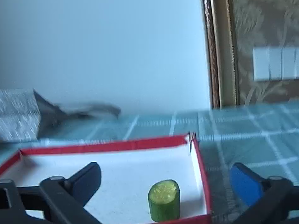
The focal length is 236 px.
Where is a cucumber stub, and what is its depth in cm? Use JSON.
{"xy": [164, 201], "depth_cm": 21.5}
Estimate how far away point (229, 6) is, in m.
0.582
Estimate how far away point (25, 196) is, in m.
0.077
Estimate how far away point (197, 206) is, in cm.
24.3
